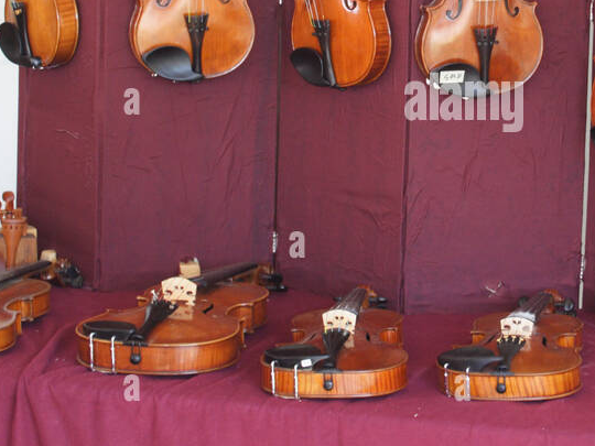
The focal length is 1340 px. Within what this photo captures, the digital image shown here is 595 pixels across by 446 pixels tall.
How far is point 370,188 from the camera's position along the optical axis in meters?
3.78

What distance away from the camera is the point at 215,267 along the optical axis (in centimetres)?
401

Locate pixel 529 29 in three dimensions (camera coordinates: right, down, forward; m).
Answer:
(0.60, -0.50, 3.43)

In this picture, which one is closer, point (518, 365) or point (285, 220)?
point (518, 365)

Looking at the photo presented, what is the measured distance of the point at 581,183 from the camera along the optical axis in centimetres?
373

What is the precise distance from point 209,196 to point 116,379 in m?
0.94

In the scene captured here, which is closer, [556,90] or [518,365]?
[518,365]

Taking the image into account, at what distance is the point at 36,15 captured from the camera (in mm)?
3792

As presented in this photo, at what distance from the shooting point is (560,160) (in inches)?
147

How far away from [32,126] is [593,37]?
166cm

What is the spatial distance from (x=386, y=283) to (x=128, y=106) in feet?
2.92

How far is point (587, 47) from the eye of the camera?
12.1 feet

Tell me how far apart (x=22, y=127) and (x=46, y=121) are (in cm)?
10

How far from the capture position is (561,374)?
298cm

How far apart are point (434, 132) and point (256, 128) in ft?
1.99

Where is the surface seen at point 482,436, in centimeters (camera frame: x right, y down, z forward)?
(40, 46, 288)

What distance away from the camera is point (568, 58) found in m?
3.68

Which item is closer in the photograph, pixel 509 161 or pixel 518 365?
pixel 518 365

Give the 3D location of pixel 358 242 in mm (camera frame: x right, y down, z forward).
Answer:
(174, 57, 3840)

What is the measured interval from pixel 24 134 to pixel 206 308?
0.98 meters

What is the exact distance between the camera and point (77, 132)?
13.0ft
